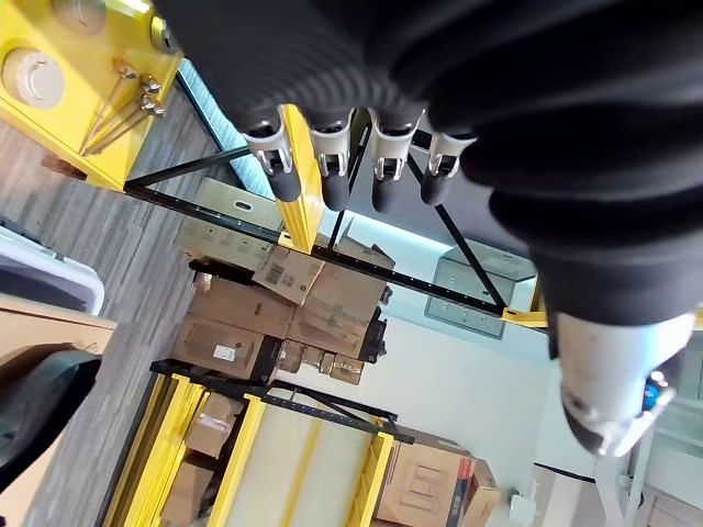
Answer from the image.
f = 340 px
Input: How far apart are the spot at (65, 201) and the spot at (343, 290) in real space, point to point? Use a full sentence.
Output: Taking depth into account, the spot at (65, 201) and the spot at (343, 290) are 0.96 m apart.
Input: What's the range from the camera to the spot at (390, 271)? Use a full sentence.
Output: The distance between the lens and the spot at (390, 271) is 0.91 m.
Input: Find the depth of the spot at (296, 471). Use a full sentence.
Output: From the look of it, the spot at (296, 471) is 1.95 m from the camera.
